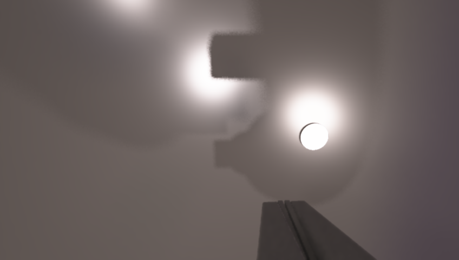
remaining end effector advance to the coin @ (314, 136)?
=> approximately 8 centimetres
How much reach is still needed along the approach axis to get level with the spot at (349, 234)?
=> approximately 8 centimetres
Can you tell me the distance from the gripper's fingers to the spot at (240, 157)?
=> approximately 8 centimetres
